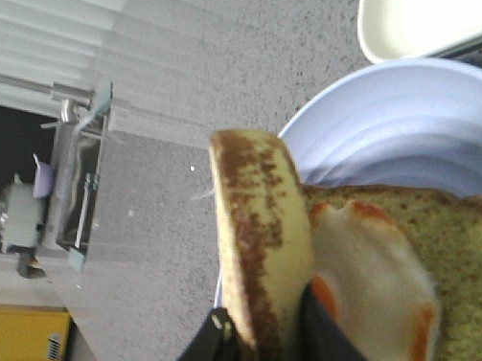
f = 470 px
gripper pushed 20 cm where it points... still short of the white tray at (x=399, y=24)?
Answer:
No
Along the gripper frame's vertical axis, how far is the bread at (x=469, y=241) from where the gripper points?
Answer:
Up 1.1 cm
Lateral offset, tool tip to the bread at (x=469, y=241)?
Answer:
Right 6.1 cm
How far laterally do the gripper fingers have to travel to be aligned with the white tray at (x=399, y=24)?
Answer:
Right 6.0 cm
As viewed from the wrist camera, by how much is the white tray at (x=399, y=24) above or below the gripper's line?
Answer:
Up 7.5 cm
Give the along-axis distance from the fingertip plane to the bread at (x=469, y=241).
Answer:
3.5 cm
